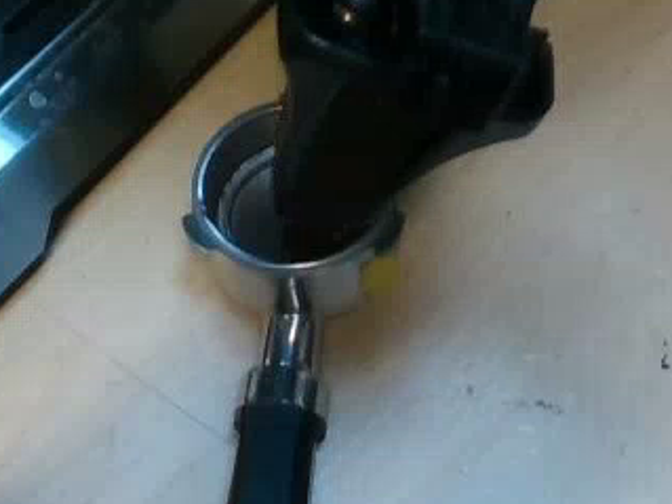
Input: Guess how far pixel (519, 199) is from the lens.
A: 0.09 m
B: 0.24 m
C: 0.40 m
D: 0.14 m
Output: C
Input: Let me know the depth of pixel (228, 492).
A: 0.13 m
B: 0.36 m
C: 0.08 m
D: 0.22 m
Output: B
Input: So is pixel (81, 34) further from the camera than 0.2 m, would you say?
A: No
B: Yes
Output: B
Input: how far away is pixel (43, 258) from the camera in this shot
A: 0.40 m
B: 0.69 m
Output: A
